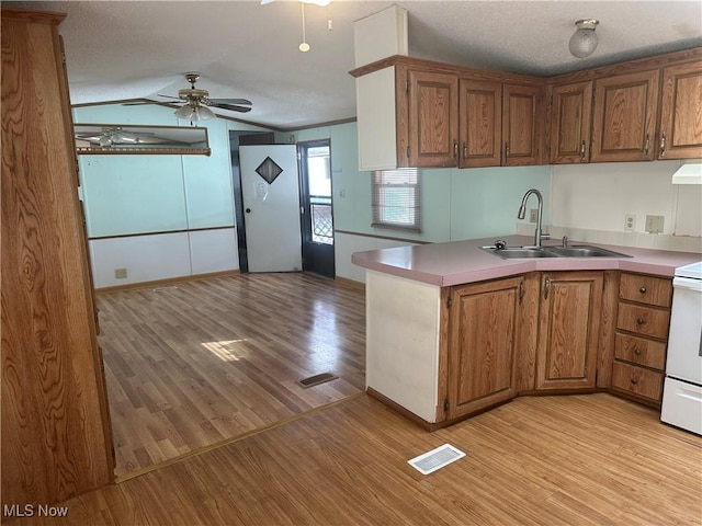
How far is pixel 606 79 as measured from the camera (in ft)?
9.90

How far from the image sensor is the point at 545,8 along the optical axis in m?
2.47

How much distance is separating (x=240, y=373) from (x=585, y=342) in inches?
96.3

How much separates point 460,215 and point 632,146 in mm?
1814

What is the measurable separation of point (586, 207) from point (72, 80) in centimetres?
439

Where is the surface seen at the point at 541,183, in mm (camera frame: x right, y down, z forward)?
(1542, -644, 3748)

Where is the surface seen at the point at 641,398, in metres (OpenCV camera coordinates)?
(1.78, 0.83, 2.84)

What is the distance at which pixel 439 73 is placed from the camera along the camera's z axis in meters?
2.76

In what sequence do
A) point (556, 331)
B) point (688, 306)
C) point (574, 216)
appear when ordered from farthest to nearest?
point (574, 216) → point (556, 331) → point (688, 306)

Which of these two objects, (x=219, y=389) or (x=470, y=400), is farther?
(x=219, y=389)

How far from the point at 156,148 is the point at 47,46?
4.85 m

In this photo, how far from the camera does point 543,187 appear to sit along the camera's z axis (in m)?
3.74

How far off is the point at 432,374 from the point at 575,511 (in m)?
0.90

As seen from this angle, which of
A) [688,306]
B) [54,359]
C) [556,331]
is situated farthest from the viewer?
[556,331]

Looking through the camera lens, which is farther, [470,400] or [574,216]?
[574,216]

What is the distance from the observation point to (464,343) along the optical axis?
2.63m

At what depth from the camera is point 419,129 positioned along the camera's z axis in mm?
2732

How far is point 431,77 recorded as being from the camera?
2736mm

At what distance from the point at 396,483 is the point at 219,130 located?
6043mm

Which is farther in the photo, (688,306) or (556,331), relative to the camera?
(556,331)

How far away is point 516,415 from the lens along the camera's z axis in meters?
2.82

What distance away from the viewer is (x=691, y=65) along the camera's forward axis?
266 centimetres

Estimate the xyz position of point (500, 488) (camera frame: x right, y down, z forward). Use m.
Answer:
(0.70, 1.06, 2.17)
